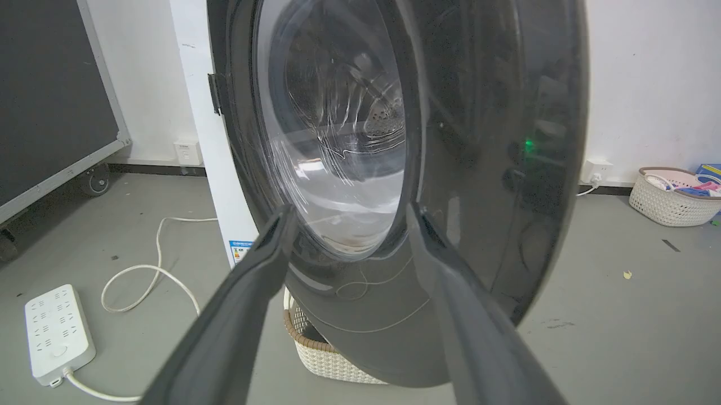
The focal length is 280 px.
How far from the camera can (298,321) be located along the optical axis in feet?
1.782

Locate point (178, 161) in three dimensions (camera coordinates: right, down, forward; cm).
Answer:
(-75.8, -14.7, 115.7)

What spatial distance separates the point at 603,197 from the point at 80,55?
2080 mm

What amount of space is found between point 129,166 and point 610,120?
1.977 meters

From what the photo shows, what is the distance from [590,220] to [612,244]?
13.6 centimetres

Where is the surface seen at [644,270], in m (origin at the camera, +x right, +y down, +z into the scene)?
(0.878, 0.229, 0.799)

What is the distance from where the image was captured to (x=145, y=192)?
1071mm

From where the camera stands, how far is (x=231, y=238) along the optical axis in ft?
2.049

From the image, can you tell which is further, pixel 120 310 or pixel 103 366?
pixel 120 310

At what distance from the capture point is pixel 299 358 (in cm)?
55.1

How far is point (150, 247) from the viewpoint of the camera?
0.809 meters

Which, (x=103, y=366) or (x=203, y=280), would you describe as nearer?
(x=103, y=366)

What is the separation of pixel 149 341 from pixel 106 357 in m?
0.079

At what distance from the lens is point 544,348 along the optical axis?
0.594 metres

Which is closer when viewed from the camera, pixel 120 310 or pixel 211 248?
pixel 120 310

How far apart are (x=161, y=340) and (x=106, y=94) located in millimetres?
952

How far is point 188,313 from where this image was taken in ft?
2.053

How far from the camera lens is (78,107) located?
2.884 feet

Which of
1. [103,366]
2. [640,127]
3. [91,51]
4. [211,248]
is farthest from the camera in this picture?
[640,127]

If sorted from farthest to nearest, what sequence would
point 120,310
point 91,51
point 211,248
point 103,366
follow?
1. point 91,51
2. point 211,248
3. point 120,310
4. point 103,366

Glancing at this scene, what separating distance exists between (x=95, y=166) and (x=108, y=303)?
2.103 feet

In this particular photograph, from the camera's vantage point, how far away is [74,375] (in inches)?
19.66

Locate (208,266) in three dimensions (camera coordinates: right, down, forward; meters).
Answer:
(-0.407, 0.195, 0.752)
